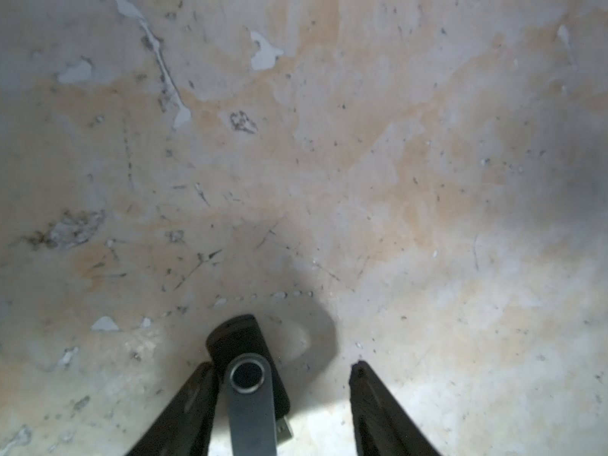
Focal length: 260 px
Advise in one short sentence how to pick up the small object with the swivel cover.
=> Grip it gently across its narrow sides so the cover doesn't swing round.
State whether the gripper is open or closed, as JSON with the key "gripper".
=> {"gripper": "open"}
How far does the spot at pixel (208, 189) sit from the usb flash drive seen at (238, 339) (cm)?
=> 5.0 cm.
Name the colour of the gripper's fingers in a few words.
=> Black or dark grey
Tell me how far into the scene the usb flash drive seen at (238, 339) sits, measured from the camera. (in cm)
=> 8.8 cm.
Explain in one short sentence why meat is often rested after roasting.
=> Resting helps the meat hold on to its juices when it is sliced.
